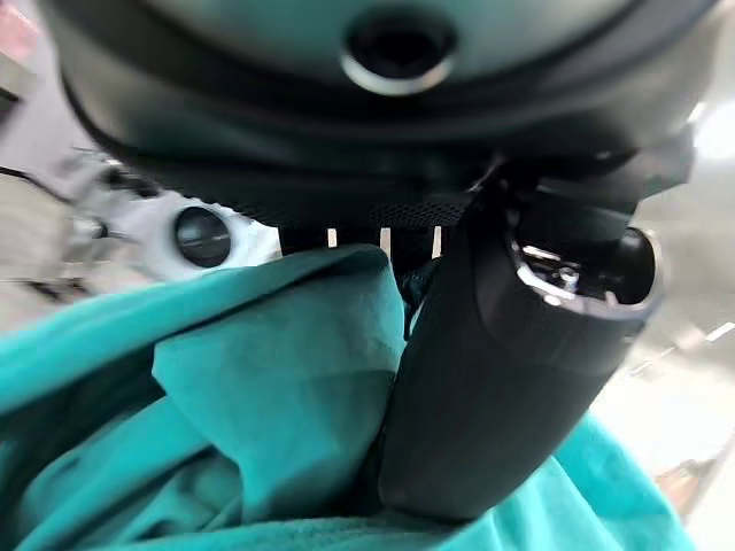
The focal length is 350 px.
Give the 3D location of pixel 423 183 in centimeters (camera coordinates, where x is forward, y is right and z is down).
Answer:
(6.5, 0.7, -2.0)

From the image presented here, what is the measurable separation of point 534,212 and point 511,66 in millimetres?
24

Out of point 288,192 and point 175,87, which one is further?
point 288,192

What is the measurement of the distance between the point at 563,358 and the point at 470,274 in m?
0.021

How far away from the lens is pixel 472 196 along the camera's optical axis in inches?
2.84

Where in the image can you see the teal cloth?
[265,436]

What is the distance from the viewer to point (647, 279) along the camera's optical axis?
63mm

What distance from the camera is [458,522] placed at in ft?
0.273

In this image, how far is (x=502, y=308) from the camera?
0.061m

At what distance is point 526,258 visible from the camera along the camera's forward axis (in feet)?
0.208

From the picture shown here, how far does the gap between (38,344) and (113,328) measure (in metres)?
0.019

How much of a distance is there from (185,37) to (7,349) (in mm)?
91

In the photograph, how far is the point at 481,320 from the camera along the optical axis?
2.48 inches

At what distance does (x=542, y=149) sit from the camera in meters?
0.057

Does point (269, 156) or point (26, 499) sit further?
point (26, 499)

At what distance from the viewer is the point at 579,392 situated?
64mm

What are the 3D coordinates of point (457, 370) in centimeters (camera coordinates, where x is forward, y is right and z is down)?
(6.6, 1.4, 1.6)
